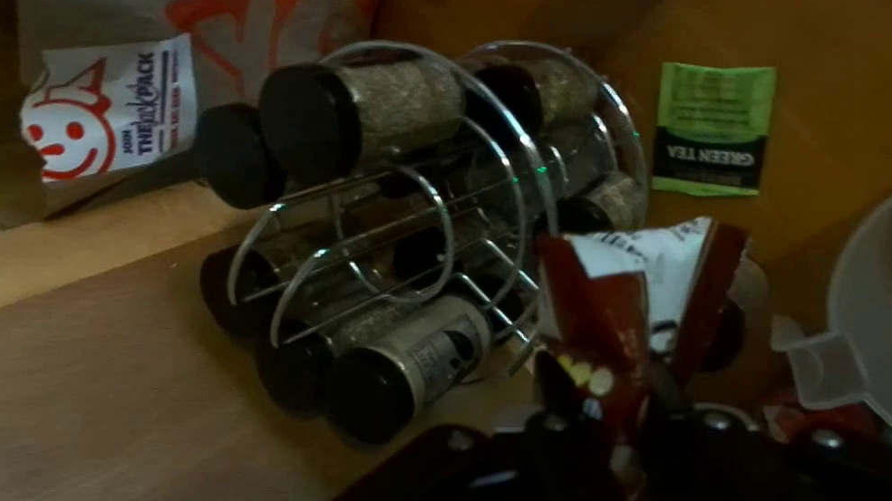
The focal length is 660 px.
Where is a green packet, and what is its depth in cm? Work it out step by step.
Location: (716, 100)
Opposite edges: (705, 196), (719, 69)
Span in pixels = √((719 − 705)² + (196 − 69)²) = 128 px
Physical span ≈ 7.5 cm
Depth = focal length × physical span / span in pixels = 660 × 7.5 / 128 = 38.7 cm
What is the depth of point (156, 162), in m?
0.382
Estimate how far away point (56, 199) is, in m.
0.349
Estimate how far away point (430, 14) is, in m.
0.475
